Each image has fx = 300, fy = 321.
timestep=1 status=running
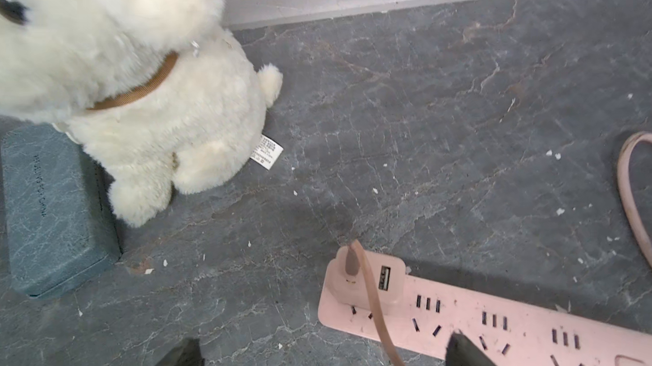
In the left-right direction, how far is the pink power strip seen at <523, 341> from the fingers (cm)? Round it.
13 to the right
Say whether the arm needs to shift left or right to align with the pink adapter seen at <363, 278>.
right
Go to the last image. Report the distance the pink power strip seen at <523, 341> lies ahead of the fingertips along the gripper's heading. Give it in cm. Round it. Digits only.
7
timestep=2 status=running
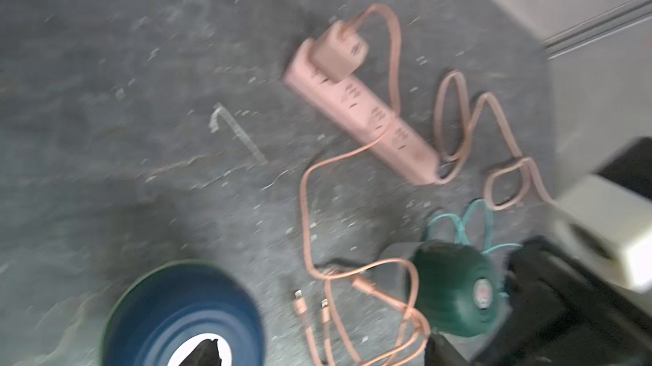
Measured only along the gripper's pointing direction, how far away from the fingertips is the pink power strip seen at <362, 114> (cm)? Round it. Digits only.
28
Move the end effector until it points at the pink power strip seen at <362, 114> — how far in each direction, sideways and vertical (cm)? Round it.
5 to the right, 0 up
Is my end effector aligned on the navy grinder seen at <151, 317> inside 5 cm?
nope
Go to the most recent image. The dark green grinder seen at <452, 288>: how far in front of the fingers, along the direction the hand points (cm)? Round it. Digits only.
15
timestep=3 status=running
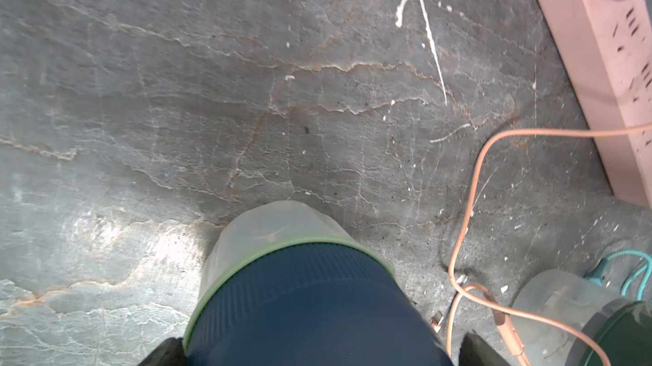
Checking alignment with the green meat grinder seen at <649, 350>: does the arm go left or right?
right
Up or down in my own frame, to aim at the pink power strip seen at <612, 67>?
up
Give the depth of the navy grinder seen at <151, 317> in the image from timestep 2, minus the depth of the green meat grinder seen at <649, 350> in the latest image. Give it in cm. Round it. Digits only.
-4
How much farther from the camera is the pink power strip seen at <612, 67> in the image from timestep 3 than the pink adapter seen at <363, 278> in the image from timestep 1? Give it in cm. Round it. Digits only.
3
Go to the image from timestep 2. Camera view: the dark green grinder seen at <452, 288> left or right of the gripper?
right
